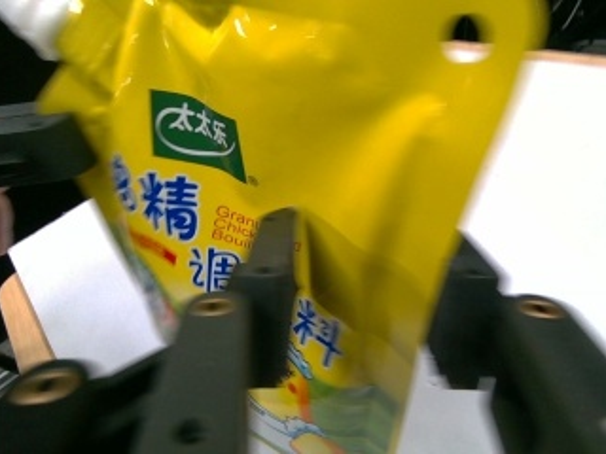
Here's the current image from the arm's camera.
Is the pouch at pixel column 322, row 122 further away from the camera than the point at column 216, row 328? (Y/N) Y
How far away from the viewer does the point at column 550, row 339 sit? (in cm) Just the number. 6.2
What's the distance from my viewpoint to the point at column 603, row 197? (in cm) Just the number. 26.3
